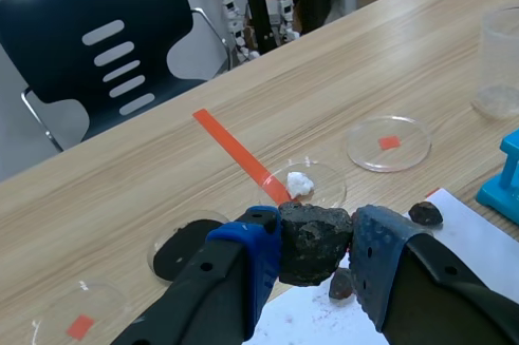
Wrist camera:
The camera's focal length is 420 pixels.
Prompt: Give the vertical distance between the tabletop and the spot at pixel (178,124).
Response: 0.0 cm.

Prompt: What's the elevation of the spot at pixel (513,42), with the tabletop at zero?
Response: 8.9 cm.

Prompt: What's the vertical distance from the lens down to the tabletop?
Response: 30.5 cm.

